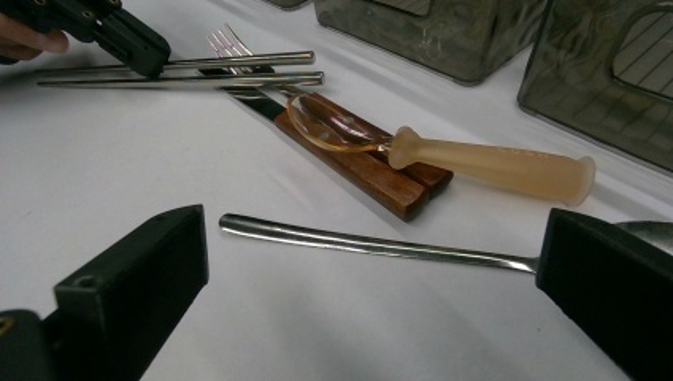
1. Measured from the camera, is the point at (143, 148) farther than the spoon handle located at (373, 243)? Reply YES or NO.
YES
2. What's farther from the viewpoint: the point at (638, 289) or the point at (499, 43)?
the point at (499, 43)
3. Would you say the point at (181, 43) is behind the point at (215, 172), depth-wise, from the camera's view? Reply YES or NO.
YES
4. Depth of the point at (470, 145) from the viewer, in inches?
around 5.7 in
